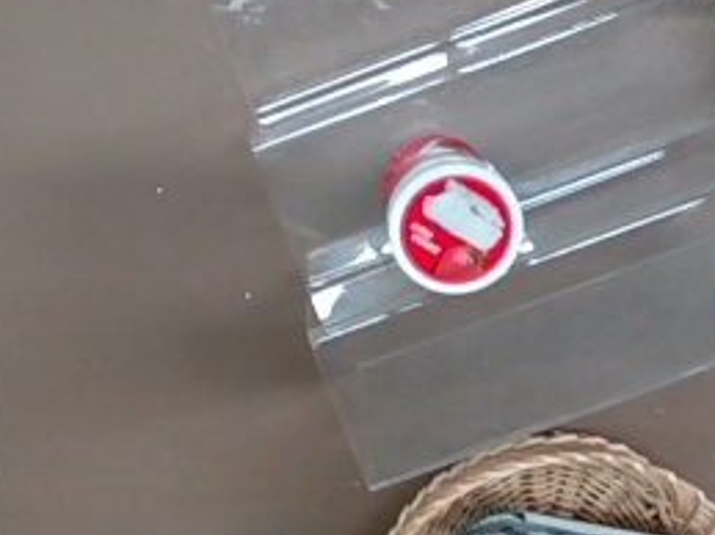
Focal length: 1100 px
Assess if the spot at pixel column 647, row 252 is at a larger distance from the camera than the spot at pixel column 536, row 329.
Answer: yep
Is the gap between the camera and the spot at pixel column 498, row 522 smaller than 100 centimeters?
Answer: yep
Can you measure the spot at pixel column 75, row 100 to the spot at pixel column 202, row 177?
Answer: My estimate is 7.7 centimeters.
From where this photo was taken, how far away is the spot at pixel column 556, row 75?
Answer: Estimated at 56.1 centimeters.
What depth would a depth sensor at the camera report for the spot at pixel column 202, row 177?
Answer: Looks like 57.9 centimeters.
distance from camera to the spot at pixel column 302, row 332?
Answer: 60.1 centimeters, roughly.
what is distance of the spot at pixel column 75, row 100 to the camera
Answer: Maybe 56.9 centimeters.
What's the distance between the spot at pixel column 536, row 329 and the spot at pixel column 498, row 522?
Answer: Somewhere around 13.6 centimeters.
